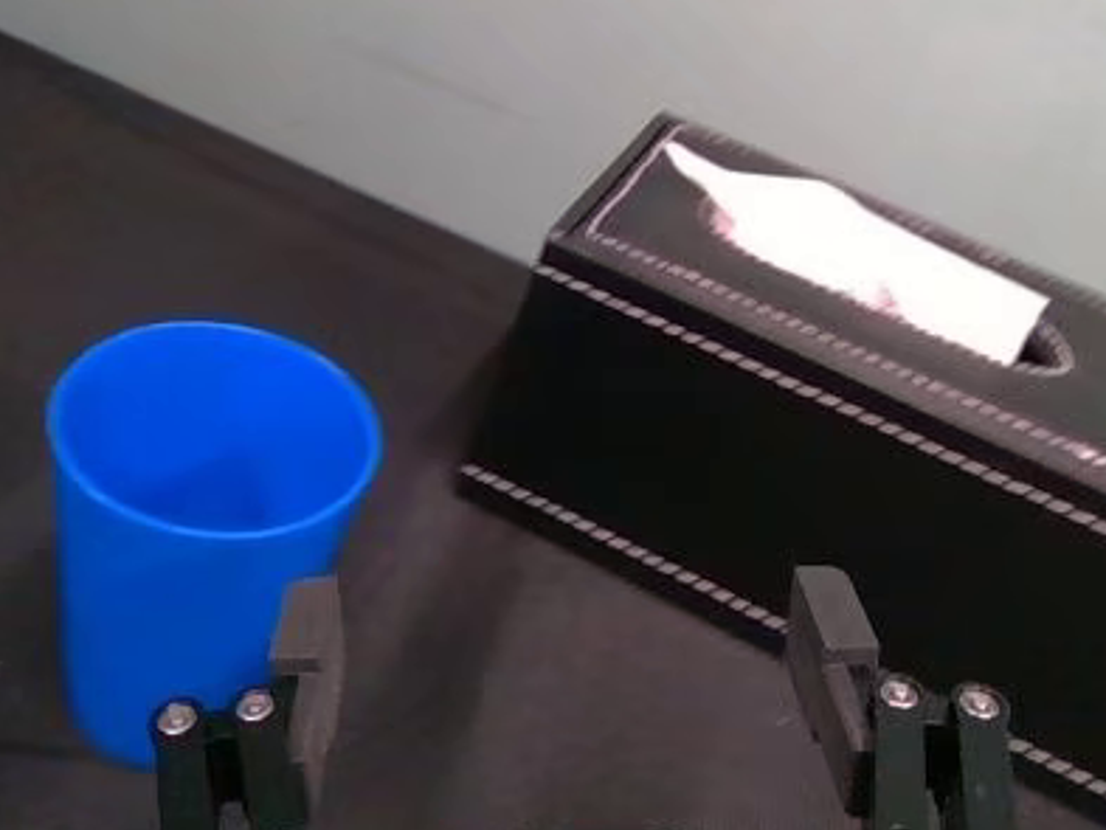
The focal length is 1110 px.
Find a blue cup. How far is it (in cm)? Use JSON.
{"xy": [218, 445], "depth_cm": 25.6}
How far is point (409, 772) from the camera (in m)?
0.26
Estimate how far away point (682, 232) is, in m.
0.32
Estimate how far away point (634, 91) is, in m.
0.70
